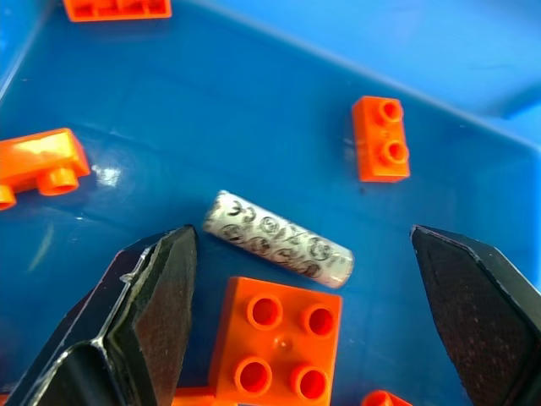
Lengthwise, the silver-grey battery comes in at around 0.050 m.
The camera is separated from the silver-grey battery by 0.101 m.
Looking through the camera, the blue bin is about 0.124 m away.
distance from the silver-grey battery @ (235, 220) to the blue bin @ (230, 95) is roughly 0.051 m
